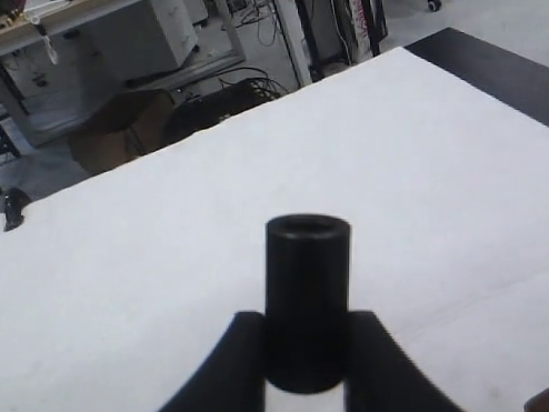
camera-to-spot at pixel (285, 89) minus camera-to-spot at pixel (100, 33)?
-0.69 meters
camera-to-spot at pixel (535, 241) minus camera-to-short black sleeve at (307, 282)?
0.27 meters
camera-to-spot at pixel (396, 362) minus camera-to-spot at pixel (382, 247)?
-0.33 meters
